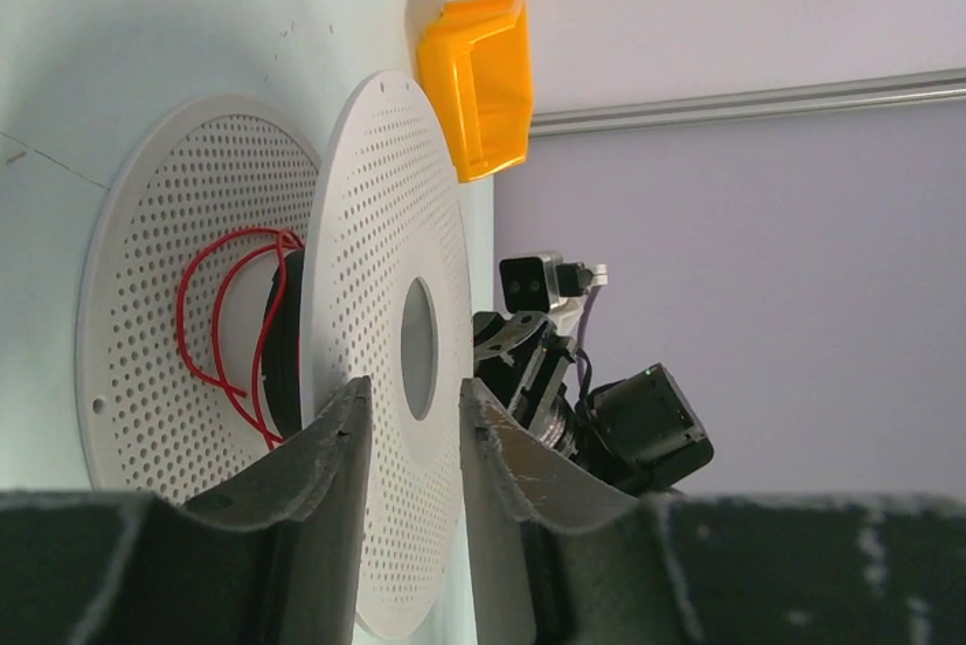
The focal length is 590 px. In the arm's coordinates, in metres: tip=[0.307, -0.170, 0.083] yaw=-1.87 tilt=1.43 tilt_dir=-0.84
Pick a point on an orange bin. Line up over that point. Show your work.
Orange bin: at (463, 56)
Where the gripper would land: (149, 394)
Offset right in the image ≈ 0.265 m
Offset up in the image ≈ 0.258 m
Image right, in the arm's axes = (cos(yaw), sin(yaw)) = (cos(-1.87), sin(-1.87)) = (-0.295, -0.956)
Image up, in the arm's axes = (-sin(yaw), cos(yaw)) = (0.956, -0.295)
Move = offset right × image right + offset up × image up = 0.265 × (-0.295, -0.956) + 0.258 × (0.956, -0.295) = (0.168, -0.329) m
New position = tip + move = (0.307, -0.170) + (0.168, -0.329) = (0.475, -0.499) m
Length of the move = √(0.168² + (-0.329)²) = 0.369 m
Lined up before the move (within 0.02 m)? 0.369 ≥ 0.02, so no
